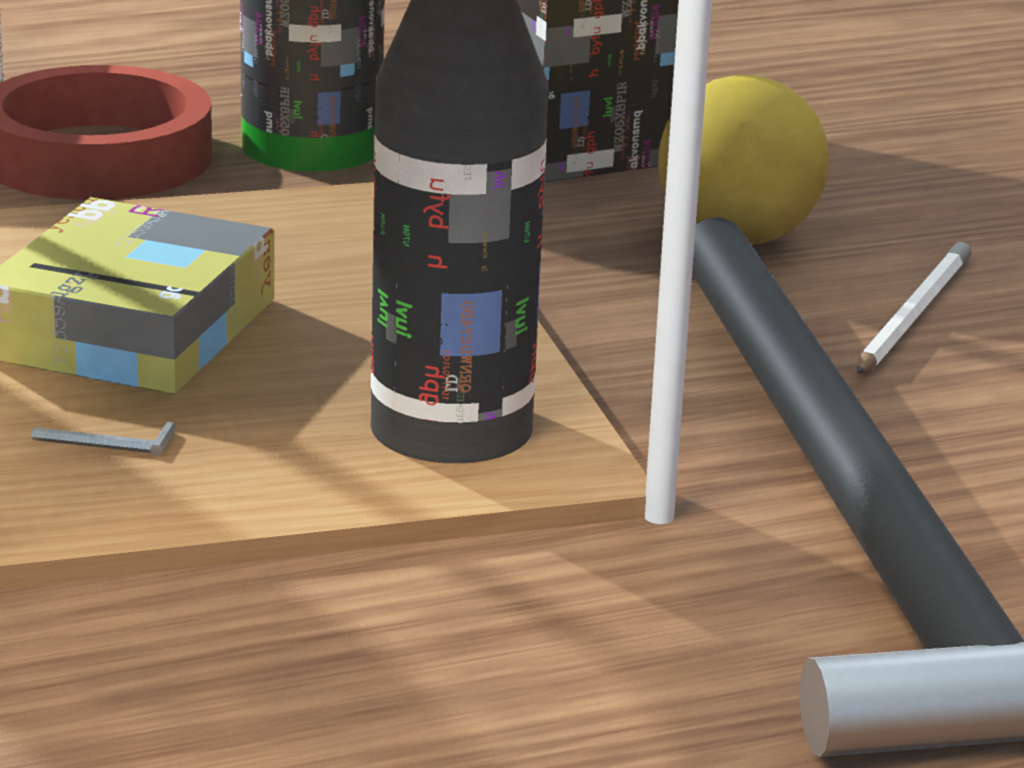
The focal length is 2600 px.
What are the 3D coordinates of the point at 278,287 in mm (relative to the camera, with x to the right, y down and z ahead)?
(-86, -36, 955)

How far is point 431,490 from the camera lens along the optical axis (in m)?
0.819

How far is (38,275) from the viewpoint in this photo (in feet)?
2.907

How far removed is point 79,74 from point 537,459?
366 mm

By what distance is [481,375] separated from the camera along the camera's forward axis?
32.42 inches

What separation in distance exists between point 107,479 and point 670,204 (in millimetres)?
198

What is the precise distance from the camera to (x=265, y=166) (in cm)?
108.5

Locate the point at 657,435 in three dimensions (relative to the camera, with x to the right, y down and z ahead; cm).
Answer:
(4.5, 1.6, 80.8)

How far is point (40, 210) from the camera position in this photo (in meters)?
1.013

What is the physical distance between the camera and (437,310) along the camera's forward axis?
81.2cm

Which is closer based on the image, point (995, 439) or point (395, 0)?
point (995, 439)

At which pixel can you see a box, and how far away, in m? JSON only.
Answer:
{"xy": [133, 293], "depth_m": 0.876}

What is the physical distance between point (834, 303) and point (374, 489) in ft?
0.788

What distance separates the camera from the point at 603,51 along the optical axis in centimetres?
106.6

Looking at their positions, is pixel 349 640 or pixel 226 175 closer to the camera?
pixel 349 640

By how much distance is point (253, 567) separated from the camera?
30.99 inches

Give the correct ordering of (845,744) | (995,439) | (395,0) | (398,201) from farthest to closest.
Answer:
(395,0) > (995,439) > (398,201) > (845,744)

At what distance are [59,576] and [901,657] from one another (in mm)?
251
